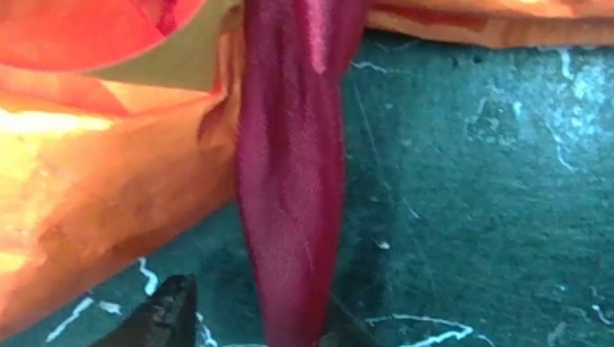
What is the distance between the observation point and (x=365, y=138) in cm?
15.0

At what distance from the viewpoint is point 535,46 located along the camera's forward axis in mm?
142

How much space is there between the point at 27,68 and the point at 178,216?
0.118 feet

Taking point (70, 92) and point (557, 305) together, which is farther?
point (557, 305)

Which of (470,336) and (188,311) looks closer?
(188,311)

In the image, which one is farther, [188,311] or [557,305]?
[557,305]

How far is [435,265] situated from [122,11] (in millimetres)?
88

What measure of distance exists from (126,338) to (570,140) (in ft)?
0.320

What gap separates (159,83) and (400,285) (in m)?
0.080

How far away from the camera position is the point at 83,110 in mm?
94

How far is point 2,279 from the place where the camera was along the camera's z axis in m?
0.099

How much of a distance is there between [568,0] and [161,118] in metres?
0.059

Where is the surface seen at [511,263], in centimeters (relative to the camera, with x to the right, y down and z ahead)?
(4.4, 2.0, 15.0)

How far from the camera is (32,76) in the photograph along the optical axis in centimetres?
9.3

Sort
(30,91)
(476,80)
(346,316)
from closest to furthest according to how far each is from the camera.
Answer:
(30,91) < (346,316) < (476,80)

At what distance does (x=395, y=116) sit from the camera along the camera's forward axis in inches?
5.85

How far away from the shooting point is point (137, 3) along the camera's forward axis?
3.96 inches

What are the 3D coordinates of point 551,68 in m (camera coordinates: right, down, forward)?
(0.049, -0.021, 0.144)

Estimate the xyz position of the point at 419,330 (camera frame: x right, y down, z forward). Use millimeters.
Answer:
(25, 35, 154)

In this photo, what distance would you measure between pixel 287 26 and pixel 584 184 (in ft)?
0.265

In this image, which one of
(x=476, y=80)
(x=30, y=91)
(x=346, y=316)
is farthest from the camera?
(x=476, y=80)

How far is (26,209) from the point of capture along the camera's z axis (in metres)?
0.096

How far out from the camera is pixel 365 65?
14.8 cm
